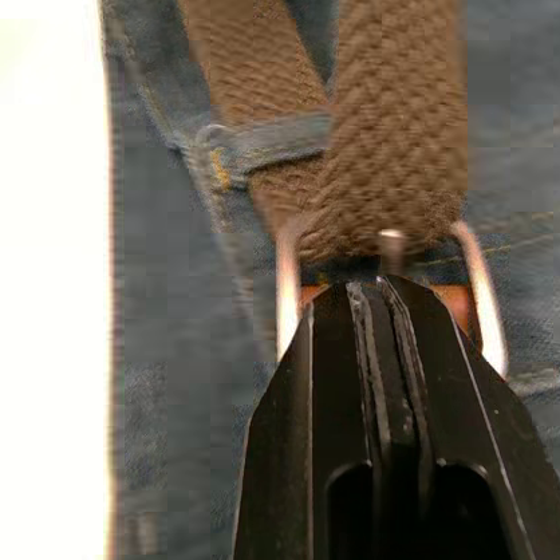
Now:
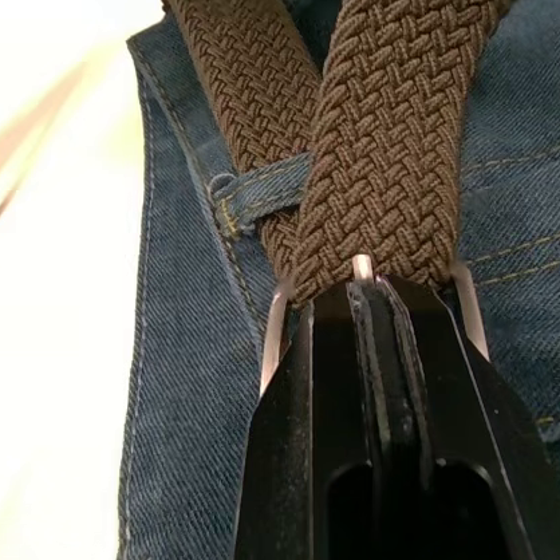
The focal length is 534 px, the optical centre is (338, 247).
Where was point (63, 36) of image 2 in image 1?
out of view
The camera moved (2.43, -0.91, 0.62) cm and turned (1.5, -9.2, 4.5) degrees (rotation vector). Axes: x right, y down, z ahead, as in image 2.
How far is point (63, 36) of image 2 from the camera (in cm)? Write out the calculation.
Match in image 1: out of view, so can't triangulate
Depth ≈ 32.7 cm
